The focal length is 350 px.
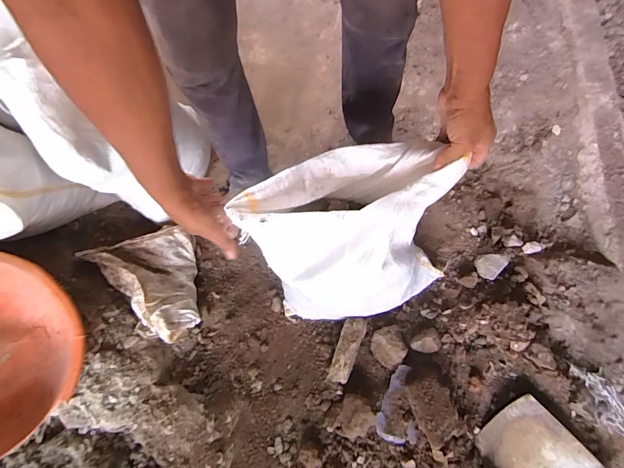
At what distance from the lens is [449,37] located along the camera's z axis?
0.402 m

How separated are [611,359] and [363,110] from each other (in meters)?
0.773

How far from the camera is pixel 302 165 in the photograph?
0.599 metres

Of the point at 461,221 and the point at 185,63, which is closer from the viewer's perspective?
the point at 185,63

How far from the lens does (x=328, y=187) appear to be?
0.626 meters

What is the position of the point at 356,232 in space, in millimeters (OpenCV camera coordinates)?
(73, -3, 580)

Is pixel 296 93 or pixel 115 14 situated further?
pixel 296 93

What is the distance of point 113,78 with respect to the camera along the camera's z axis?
0.303 meters

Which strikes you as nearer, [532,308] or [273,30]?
[532,308]

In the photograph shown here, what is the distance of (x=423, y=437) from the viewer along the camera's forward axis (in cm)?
69.9

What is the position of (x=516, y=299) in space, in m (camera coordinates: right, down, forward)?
(0.456, 0.146, 0.779)

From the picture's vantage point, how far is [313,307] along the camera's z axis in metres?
0.773

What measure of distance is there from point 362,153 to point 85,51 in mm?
409

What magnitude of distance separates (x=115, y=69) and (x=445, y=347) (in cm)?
78.5

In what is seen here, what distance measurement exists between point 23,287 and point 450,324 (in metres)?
0.932

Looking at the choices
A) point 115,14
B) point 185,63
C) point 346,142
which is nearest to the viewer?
point 115,14

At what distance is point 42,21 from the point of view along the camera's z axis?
247 mm

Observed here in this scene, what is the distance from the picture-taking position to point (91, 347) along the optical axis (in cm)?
76.0

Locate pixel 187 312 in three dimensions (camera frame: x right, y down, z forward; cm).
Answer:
(-29.1, 18.3, 82.0)

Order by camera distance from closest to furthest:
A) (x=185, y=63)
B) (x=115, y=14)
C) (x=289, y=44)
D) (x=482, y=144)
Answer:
(x=115, y=14) < (x=482, y=144) < (x=185, y=63) < (x=289, y=44)

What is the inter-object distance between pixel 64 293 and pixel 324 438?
62.9cm

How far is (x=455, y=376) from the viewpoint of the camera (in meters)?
0.769

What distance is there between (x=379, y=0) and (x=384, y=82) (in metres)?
0.238
